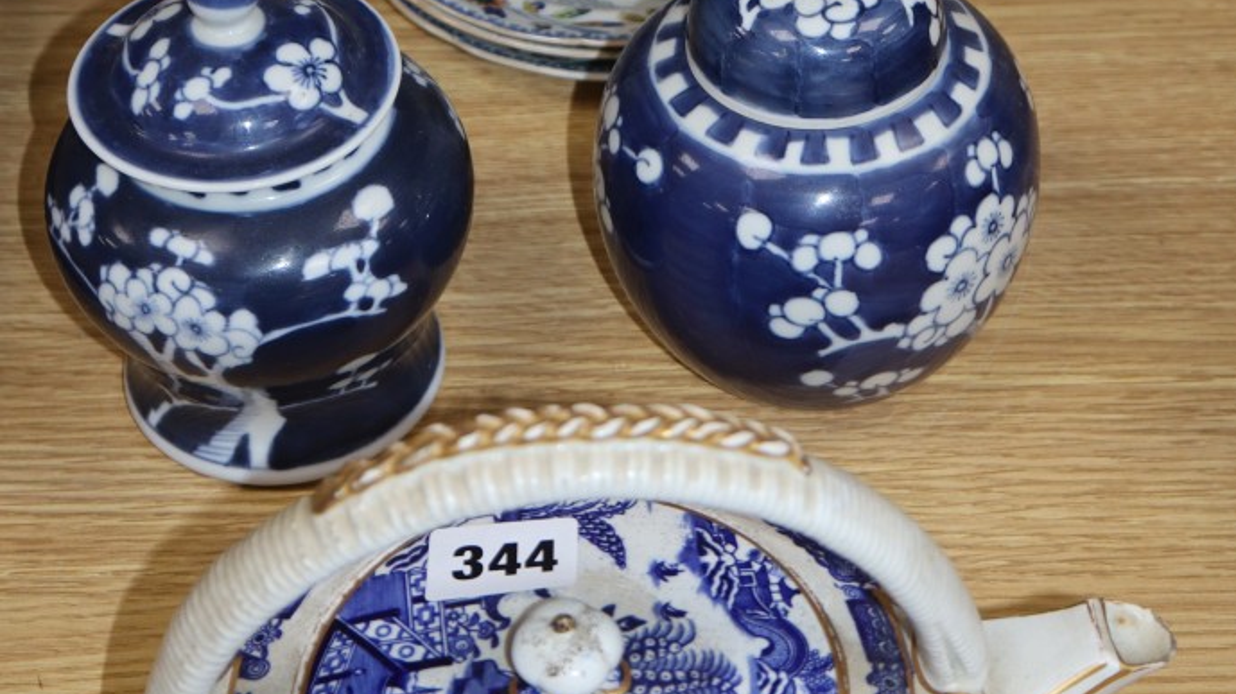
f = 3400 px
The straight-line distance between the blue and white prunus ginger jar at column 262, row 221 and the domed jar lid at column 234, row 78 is 0.035 m.
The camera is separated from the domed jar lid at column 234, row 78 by 0.780 m.
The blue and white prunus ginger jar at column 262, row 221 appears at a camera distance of 0.792 m.
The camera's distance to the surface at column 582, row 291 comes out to 0.921 m.
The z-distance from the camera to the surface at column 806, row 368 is 0.828 m.
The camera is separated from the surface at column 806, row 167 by 0.797 m.
